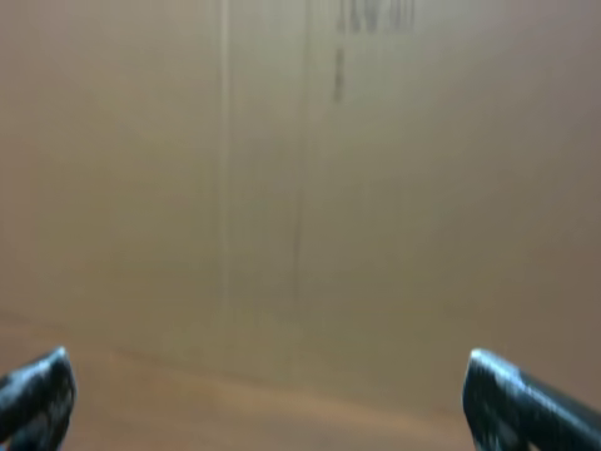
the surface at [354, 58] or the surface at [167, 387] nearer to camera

The surface at [354, 58].

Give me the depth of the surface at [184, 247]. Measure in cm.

75.6cm.

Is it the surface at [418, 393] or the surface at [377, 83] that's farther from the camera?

The surface at [418, 393].

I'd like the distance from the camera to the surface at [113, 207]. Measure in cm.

77.2cm.

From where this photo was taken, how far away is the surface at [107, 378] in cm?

74.2cm.

